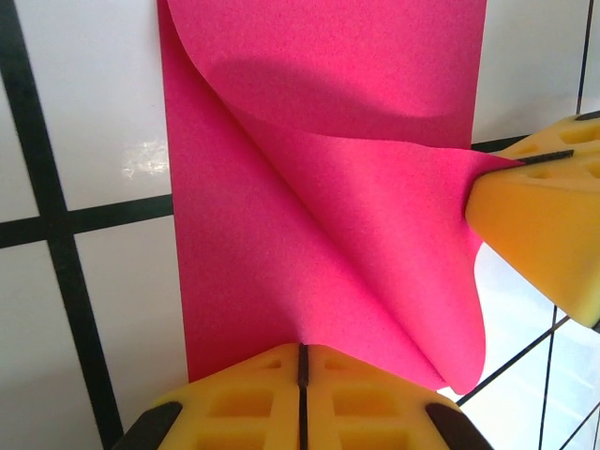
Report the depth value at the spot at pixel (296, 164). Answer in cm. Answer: 7.6 cm
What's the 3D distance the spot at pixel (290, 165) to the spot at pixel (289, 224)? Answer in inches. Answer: 0.6 in
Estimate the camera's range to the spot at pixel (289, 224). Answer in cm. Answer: 8.5 cm
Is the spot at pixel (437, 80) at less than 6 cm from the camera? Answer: no
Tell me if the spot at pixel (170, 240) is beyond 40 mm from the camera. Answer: yes
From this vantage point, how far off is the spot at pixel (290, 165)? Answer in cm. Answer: 7.6 cm
